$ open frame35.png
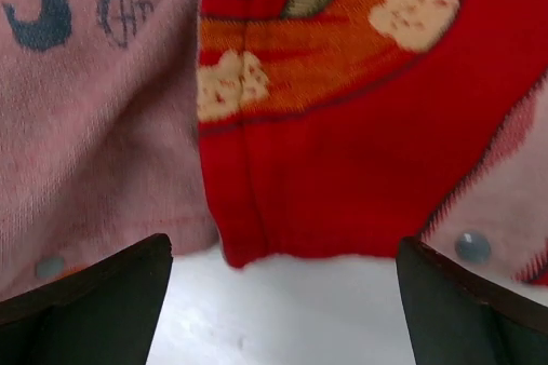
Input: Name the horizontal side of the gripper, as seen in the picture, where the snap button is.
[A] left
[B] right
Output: [B]
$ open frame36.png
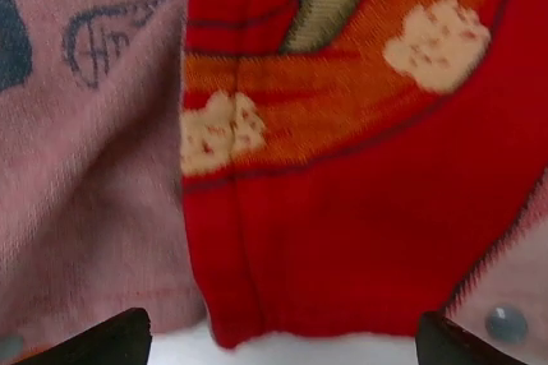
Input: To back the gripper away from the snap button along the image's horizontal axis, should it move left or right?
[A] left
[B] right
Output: [A]
